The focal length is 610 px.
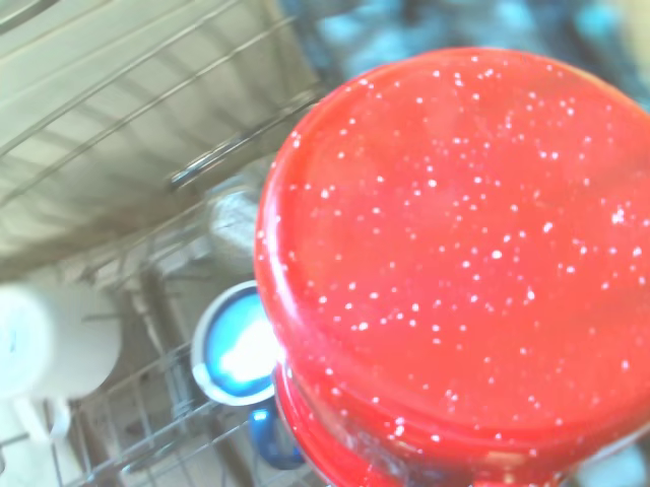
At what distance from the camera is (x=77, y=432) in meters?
0.557

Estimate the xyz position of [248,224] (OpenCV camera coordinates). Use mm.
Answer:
(-58, -15, 411)

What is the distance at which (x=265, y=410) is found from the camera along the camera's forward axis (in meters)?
0.432

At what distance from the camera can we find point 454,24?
28.9 centimetres

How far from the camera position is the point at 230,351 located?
437 millimetres

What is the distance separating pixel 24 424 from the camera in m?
0.520

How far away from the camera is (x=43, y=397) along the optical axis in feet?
1.668

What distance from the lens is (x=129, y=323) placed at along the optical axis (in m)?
0.558

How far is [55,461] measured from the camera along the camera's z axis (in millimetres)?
551

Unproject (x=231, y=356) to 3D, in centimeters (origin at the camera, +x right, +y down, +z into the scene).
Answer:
(-7.3, 7.8, 43.6)

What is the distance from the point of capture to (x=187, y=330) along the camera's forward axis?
54.0 centimetres
